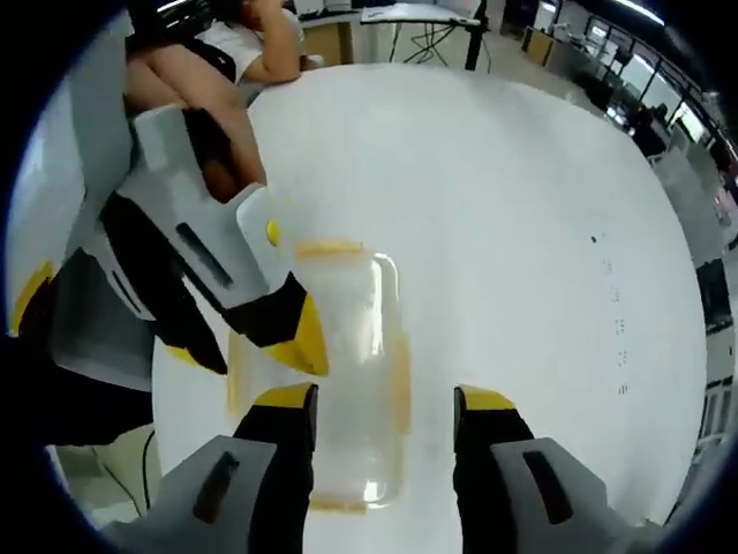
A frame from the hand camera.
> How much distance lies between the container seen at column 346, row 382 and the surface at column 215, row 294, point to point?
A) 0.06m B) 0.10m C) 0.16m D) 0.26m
C
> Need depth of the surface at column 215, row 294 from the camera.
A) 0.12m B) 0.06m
B
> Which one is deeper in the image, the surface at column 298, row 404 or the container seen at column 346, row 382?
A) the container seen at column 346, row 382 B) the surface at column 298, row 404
A
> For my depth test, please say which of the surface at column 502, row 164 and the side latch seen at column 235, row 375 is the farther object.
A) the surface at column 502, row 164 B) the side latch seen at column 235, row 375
A
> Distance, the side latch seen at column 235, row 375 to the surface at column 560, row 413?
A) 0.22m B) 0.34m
B
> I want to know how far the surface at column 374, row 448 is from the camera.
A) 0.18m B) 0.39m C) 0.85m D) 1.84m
A
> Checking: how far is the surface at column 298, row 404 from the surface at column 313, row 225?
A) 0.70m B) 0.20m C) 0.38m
B
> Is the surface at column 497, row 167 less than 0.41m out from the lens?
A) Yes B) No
A
